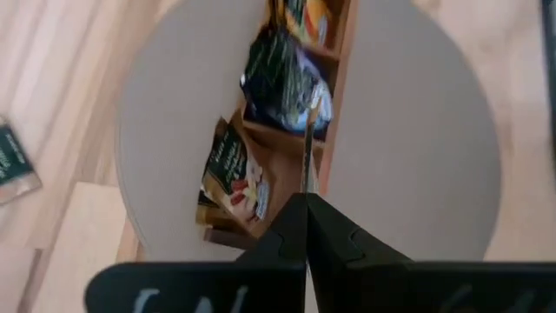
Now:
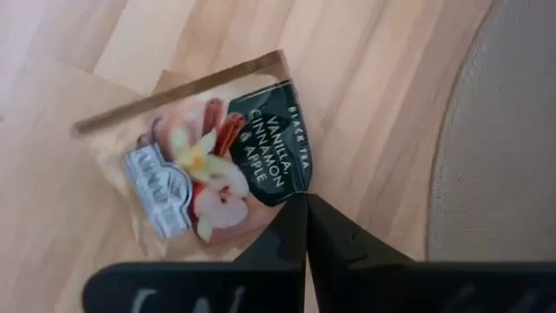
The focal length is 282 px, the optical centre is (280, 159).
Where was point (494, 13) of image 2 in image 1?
[139, 61]
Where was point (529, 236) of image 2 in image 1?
[178, 161]
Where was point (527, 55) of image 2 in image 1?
[160, 77]
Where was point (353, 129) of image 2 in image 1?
[67, 128]
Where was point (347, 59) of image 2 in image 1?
[59, 96]
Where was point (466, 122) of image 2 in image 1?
[131, 113]
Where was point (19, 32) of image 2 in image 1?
out of view
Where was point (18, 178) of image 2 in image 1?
out of view
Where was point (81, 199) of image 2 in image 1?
out of view
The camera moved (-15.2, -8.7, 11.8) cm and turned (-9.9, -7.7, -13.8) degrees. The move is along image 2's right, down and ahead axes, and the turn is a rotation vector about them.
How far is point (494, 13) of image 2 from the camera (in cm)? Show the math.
In image 1: (139, 61)
Lens distortion: small
With the camera's turn undone = (139, 61) rotated by (9.9, 7.7, 13.8) degrees = (207, -19)
Shift in x = 207 − 494 = -287 px
Pixels from centre = 207 − 280 = -73 px
Depth = (focal length × move right − pixels from centre × move ahead) ÷ shift = (282 × (-15.2) − (-73) × 11.8) ÷ (-287) = (-4286.4 − (-861.4)) ÷ (-287) = -3425 ÷ (-287) = 11.9 cm
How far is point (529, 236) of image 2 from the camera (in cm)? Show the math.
In image 1: (178, 161)
Lens distortion: small
With the camera's turn undone = (178, 161) rotated by (9.9, 7.7, 13.8) degrees = (225, 93)
Shift in x = 225 − 529 = -304 px
Pixels from centre = 225 − 280 = -55 px
Depth = (focal length × move right − pixels from centre × move ahead) ÷ shift = (282 × (-15.2) − (-55) × 11.8) ÷ (-304) = (-4286.4 − (-649)) ÷ (-304) = -3637.4 ÷ (-304) = 12.0 cm
